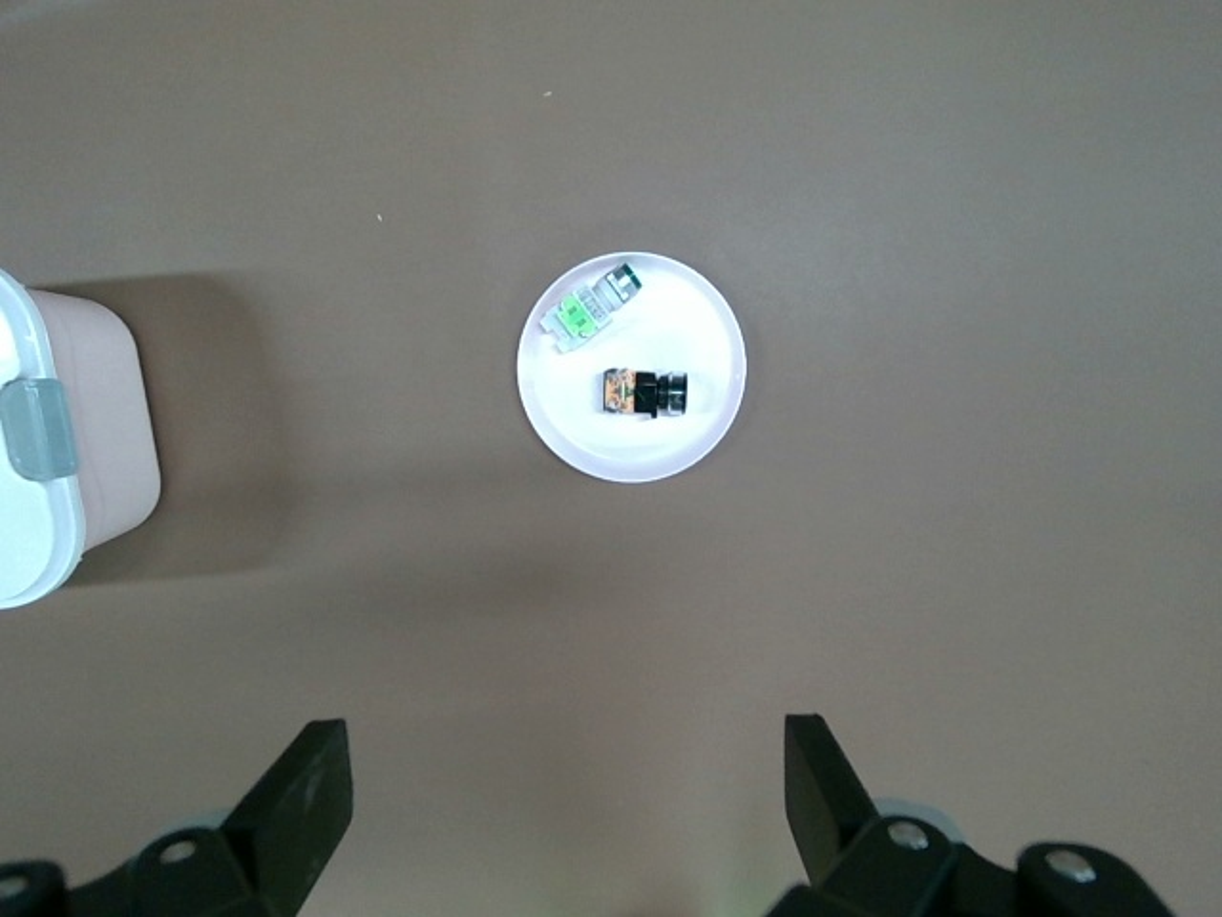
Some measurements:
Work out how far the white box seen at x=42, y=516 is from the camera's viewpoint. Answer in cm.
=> 48.4 cm
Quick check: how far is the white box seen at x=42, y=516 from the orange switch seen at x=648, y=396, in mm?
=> 431 mm
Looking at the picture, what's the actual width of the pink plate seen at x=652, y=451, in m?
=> 0.186 m
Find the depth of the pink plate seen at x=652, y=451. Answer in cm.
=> 62.0 cm
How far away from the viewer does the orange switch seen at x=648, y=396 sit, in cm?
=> 60.0 cm
